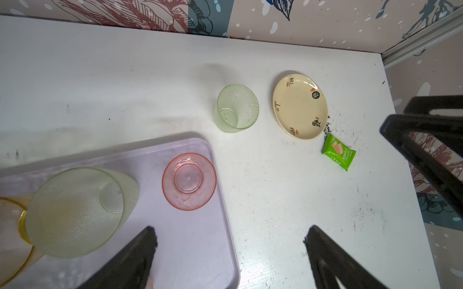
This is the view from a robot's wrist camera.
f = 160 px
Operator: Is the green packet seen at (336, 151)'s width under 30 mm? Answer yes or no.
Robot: no
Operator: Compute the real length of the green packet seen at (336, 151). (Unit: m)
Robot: 0.078 m
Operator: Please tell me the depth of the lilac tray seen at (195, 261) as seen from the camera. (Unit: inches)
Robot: 11.0 in
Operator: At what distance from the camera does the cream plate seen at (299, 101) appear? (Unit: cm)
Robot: 39.8 cm
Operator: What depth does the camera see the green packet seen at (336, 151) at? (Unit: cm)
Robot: 38.8 cm
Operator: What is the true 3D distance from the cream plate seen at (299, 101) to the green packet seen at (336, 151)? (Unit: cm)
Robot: 14.0 cm
